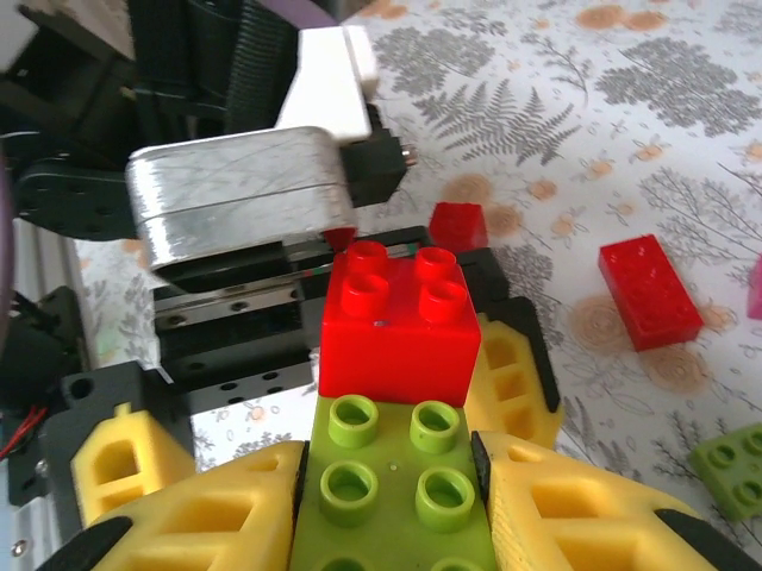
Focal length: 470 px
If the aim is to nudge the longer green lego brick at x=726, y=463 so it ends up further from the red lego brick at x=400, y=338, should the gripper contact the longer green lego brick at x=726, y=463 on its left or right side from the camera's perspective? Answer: left
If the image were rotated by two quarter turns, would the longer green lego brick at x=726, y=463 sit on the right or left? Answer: left
